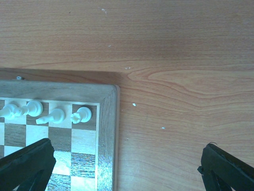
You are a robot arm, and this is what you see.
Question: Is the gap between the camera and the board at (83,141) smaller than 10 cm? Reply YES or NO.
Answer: NO.

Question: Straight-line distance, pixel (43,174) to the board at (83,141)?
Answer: 10.6 cm.

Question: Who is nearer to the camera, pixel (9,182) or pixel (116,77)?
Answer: Pixel (9,182).

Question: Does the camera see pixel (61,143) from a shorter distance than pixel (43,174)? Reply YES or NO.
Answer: NO.

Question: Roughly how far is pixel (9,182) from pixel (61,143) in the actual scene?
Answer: 13.8 cm.

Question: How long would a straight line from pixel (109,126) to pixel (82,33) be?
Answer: 12.6 cm.

